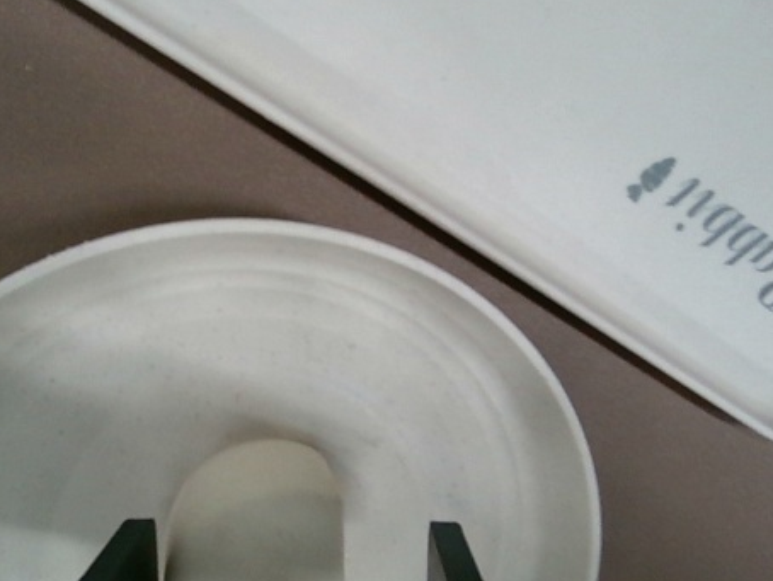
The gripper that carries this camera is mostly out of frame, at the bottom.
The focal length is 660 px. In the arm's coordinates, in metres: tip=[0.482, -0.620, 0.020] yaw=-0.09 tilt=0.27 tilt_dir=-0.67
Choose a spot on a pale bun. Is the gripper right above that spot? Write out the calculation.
Pale bun: pixel (261, 575)
Spot straight below the gripper: (290, 575)
Offset right in the image ≈ -0.009 m
Offset up in the image ≈ 0.008 m
Image right, in the arm's axes = (cos(yaw), sin(yaw)) = (cos(-0.09), sin(-0.09)) = (0.996, -0.090)
Image up, in the arm's axes = (-sin(yaw), cos(yaw)) = (0.090, 0.996)
Move = offset right × image right + offset up × image up = -0.009 × (0.996, -0.090) + 0.008 × (0.090, 0.996) = (-0.008, 0.009) m
Target = tip + move = (0.482, -0.620) + (-0.008, 0.009) = (0.474, -0.611) m
Length of the move = √((-0.008)² + 0.009²) = 0.012 m
Lined up (within 0.02 m)? 0.012 < 0.02, so yes
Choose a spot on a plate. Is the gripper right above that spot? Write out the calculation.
Plate: pixel (125, 353)
Spot straight below the gripper: (290, 575)
Offset right in the image ≈ -0.036 m
Offset up in the image ≈ 0.056 m
Image right, in the arm's axes = (cos(yaw), sin(yaw)) = (cos(-0.09), sin(-0.09)) = (0.996, -0.090)
Image up, in the arm's axes = (-sin(yaw), cos(yaw)) = (0.090, 0.996)
Move = offset right × image right + offset up × image up = -0.036 × (0.996, -0.090) + 0.056 × (0.090, 0.996) = (-0.031, 0.059) m
Target = tip + move = (0.482, -0.620) + (-0.031, 0.059) = (0.451, -0.561) m
Length of the move = √((-0.031)² + 0.059²) = 0.067 m
Lined up (within 0.02 m)? 0.067 ≥ 0.02, so no
